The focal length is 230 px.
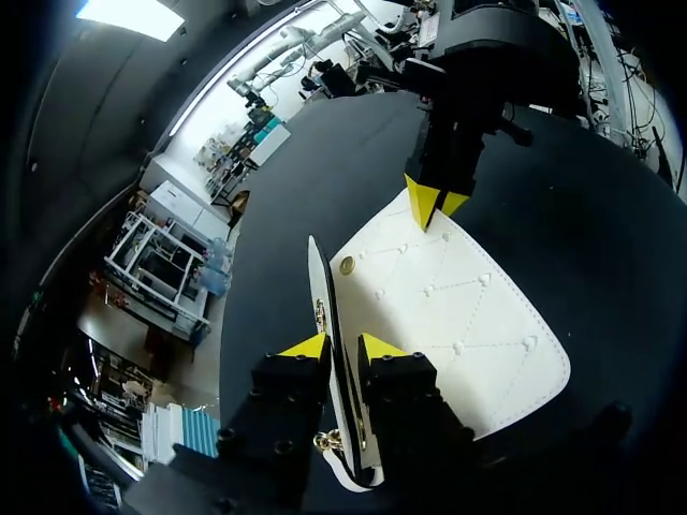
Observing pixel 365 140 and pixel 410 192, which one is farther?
pixel 365 140

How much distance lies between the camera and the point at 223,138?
4490 millimetres

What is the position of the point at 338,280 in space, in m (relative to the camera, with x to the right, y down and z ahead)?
(-0.005, 0.024, 0.219)

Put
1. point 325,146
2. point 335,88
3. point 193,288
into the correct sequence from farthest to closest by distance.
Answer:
1. point 335,88
2. point 193,288
3. point 325,146

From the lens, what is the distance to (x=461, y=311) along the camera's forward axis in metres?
0.119

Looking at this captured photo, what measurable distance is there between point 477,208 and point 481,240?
39 millimetres

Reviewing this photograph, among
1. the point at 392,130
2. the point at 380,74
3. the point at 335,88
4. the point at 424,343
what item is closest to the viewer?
the point at 380,74

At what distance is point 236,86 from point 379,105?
1.295 metres

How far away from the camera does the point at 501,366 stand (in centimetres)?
8.3

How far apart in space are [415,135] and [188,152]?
6.221m

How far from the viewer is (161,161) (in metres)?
3.767

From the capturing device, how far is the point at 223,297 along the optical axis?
290.9 cm

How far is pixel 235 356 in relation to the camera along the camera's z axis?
0.349 meters

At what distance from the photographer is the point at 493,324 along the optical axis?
0.100 m

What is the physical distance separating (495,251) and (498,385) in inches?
4.79

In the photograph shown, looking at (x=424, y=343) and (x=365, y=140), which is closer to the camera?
(x=424, y=343)

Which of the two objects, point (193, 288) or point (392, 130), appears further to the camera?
point (193, 288)

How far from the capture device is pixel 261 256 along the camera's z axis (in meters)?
0.489

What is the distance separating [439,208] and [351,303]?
10.7 centimetres

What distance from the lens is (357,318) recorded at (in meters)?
0.181

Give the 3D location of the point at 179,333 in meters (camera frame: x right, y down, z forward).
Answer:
(-2.290, 1.090, 2.440)

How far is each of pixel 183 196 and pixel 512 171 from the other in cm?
543.0

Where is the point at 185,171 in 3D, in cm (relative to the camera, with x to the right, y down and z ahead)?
(-401.0, -213.7, 445.0)
